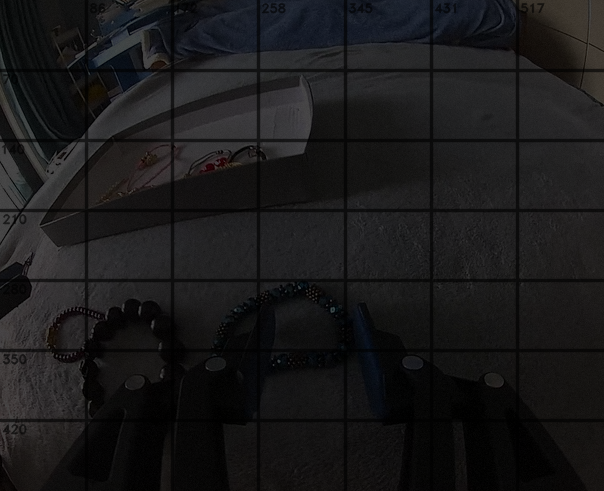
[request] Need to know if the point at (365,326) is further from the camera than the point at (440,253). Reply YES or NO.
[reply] NO
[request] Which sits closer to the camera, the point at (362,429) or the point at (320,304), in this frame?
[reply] the point at (362,429)
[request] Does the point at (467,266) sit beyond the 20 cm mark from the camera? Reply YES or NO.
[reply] NO
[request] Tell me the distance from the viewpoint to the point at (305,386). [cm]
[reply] about 10.5 cm
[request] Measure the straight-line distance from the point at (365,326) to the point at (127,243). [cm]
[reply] about 19.3 cm
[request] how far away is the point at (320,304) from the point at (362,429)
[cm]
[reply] about 6.3 cm
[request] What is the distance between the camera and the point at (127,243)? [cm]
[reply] about 19.0 cm
